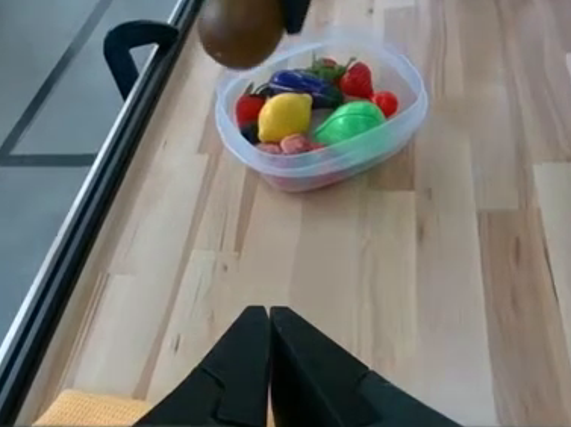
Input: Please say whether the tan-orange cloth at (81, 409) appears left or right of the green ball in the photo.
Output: left
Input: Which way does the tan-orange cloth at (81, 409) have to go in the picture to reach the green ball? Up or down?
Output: up
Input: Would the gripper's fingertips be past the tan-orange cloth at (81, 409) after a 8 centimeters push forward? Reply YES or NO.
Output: NO
